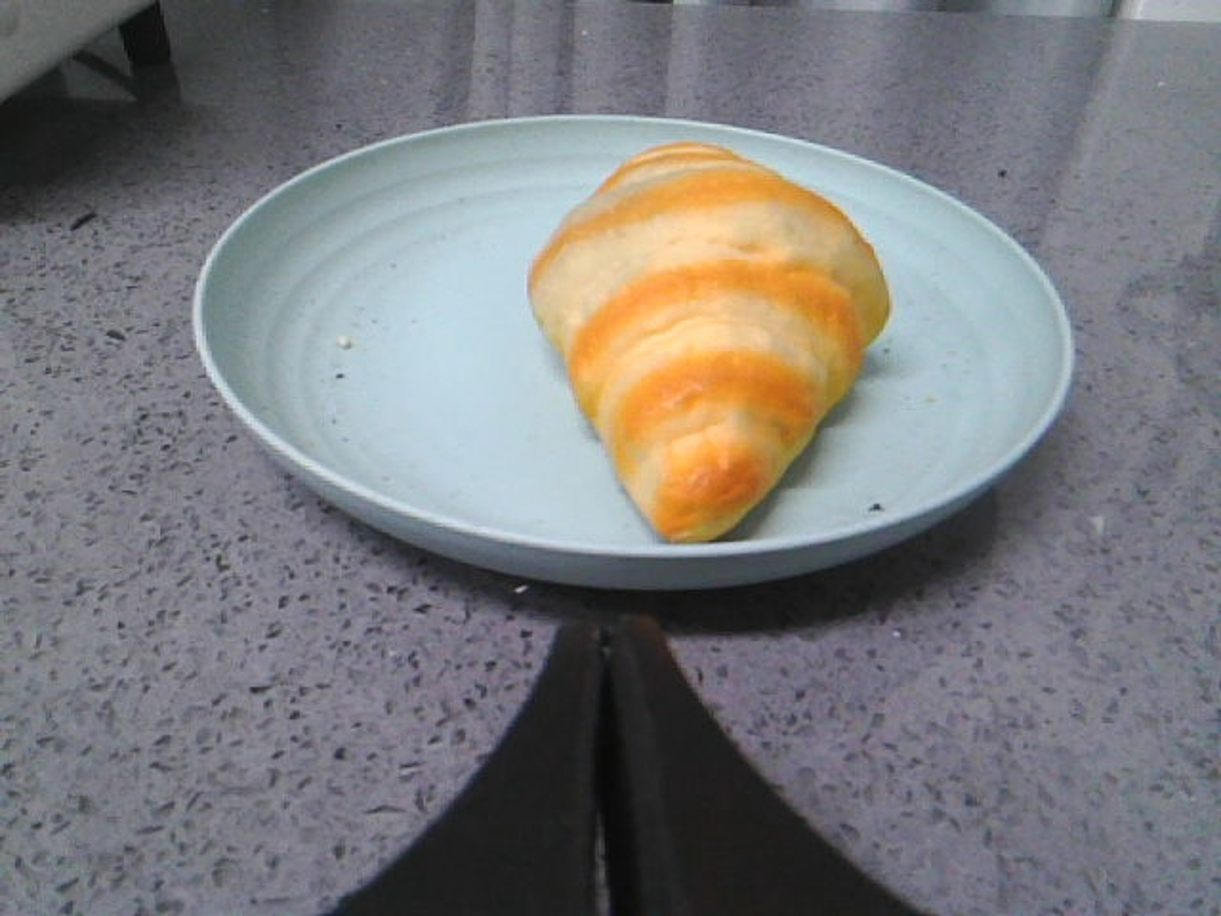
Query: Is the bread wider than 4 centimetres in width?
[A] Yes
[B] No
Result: [A] Yes
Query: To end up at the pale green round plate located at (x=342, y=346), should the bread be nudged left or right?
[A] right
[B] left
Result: [B] left
